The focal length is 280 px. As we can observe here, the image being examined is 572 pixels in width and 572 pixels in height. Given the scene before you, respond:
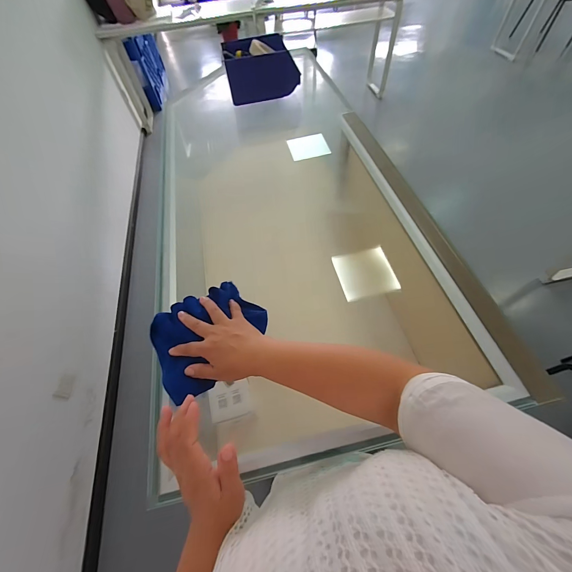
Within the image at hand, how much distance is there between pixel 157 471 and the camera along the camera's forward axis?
0.356m

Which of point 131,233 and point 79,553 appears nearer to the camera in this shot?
point 79,553

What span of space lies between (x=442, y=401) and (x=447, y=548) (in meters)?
0.106

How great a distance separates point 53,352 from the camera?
3.598 ft

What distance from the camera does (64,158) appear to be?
1.350 m

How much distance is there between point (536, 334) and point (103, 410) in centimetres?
248.8

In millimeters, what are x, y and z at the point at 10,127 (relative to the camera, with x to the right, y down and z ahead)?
(-1054, -607, 1059)

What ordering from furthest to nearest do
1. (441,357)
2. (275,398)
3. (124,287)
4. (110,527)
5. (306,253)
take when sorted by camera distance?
1. (124,287)
2. (110,527)
3. (306,253)
4. (275,398)
5. (441,357)

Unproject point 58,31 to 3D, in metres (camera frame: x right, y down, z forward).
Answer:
(-1.229, -1.377, 1.495)

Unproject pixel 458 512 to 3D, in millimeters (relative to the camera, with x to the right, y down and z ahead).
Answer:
(110, 145, 177)

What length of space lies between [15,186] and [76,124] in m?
0.686

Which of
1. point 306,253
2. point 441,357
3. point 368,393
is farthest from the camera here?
point 306,253

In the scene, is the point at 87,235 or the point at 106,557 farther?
the point at 87,235

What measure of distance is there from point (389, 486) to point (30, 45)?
77.53 inches

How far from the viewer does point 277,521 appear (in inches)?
10.28

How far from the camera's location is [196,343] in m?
0.406

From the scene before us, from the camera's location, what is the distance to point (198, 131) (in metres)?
1.046

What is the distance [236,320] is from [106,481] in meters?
1.387

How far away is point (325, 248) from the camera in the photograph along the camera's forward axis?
963 millimetres

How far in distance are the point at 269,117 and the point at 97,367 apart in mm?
1389

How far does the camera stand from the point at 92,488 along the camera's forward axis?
1189 millimetres

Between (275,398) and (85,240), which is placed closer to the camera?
(275,398)

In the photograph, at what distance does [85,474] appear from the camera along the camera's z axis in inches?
45.61
